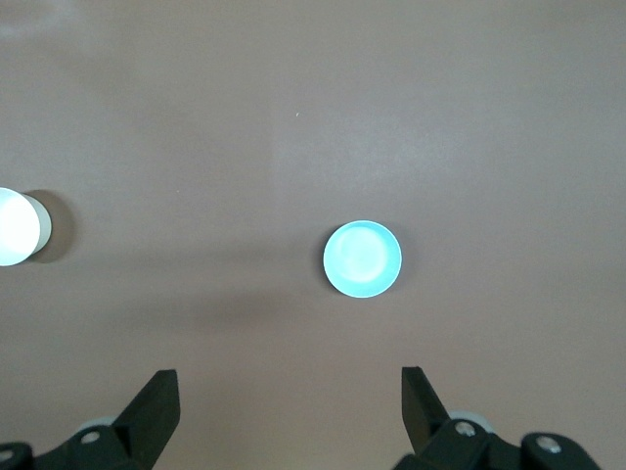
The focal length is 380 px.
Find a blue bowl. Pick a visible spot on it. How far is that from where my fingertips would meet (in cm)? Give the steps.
Where the fingertips would meet: at (290, 374), depth ~ 16.4 cm
Blue bowl: at (362, 258), depth ~ 60.9 cm
Ahead = object depth - fingertip depth = 60.9 - 16.4 = 44.5 cm
Right of the fingertips ~ 8.6 cm
Down from the fingertips ~ -2.4 cm
Distance = sqrt(ahead**2 + right**2 + down**2) = sqrt(44.5**2 + 8.6**2 + (-2.4)**2) = 45.4 cm
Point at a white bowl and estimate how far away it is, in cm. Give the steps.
Location: (14, 227)
Opposite edges: (26, 195), (26, 259)
Apparent size = 259 - 195 = 64 px
Real size ~ 9.8 cm
Depth = focal length * real size / apparent size = 380 * 9.8 / 64 = 58.2 cm
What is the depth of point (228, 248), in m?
0.617
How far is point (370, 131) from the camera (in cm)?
59.6
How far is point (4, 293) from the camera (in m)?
0.626
